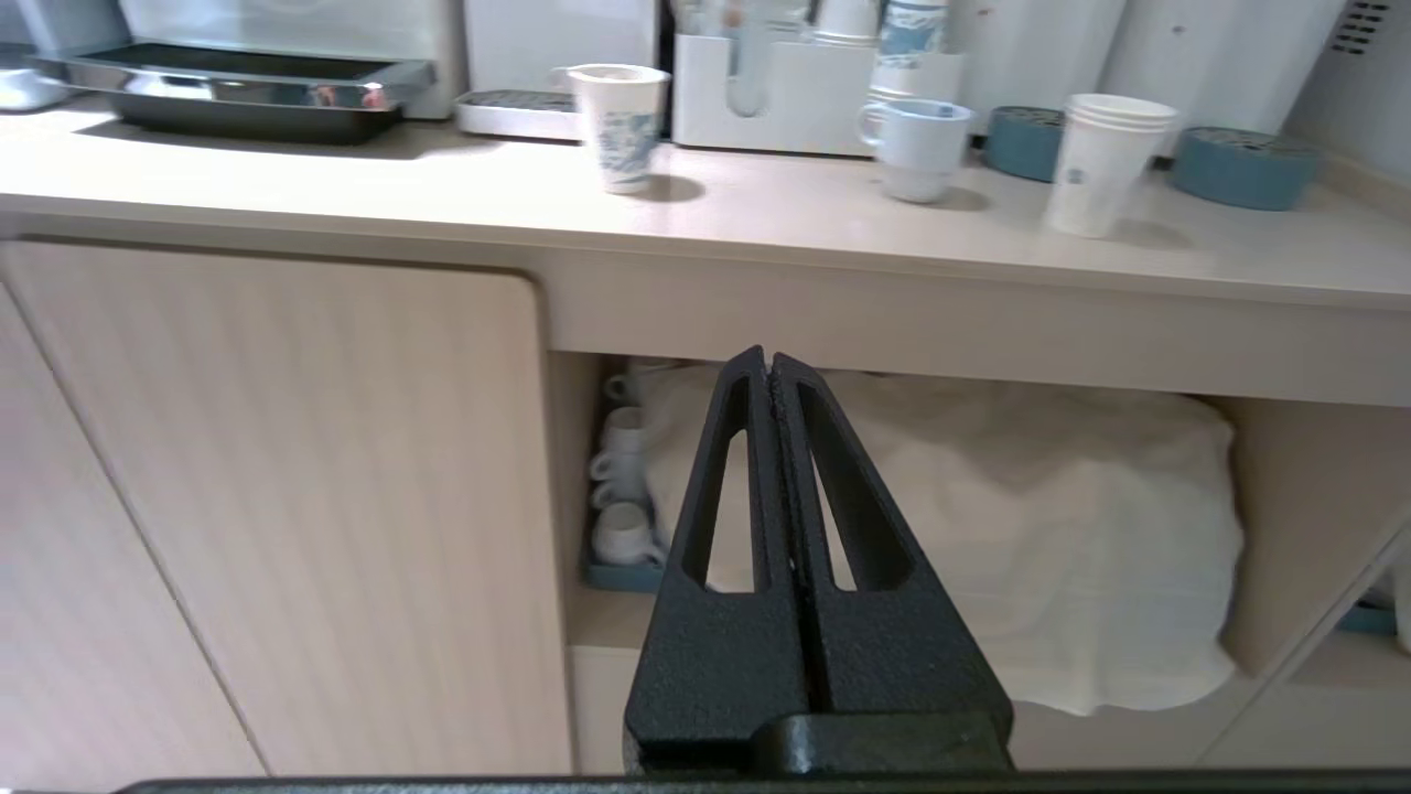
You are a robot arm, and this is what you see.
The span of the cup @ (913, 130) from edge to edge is 7 centimeters.
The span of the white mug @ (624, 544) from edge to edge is 7 centimeters.
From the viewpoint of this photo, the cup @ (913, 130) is 60 centimeters away.
